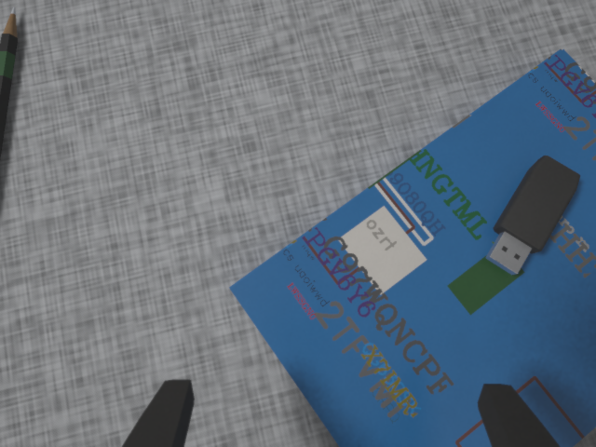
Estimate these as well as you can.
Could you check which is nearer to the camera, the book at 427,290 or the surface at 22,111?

The book at 427,290.

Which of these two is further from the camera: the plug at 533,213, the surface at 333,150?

The surface at 333,150.

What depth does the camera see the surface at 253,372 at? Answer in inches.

Around 7.3 inches.

